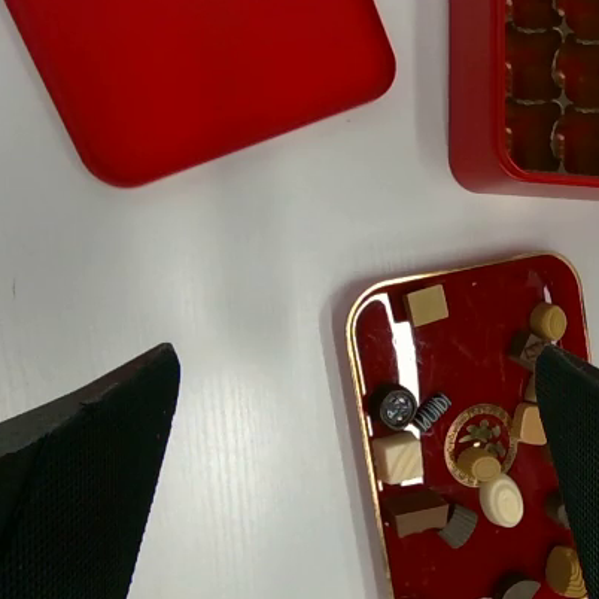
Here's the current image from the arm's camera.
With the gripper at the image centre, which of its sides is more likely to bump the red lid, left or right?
left

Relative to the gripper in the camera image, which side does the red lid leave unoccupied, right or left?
right

